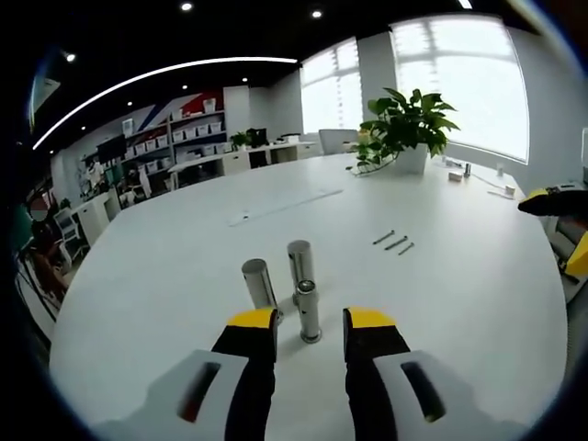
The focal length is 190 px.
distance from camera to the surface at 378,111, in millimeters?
It's about 687 millimeters away.
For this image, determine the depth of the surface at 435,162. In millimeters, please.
I'd say 1032 millimeters.
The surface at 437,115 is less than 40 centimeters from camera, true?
No
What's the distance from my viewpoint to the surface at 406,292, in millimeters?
Somewhere near 181 millimeters.
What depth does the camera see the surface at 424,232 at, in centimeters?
It's roughly 28.3 centimeters from the lens.
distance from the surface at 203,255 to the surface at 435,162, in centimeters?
Roughly 134.8 centimeters in a straight line.
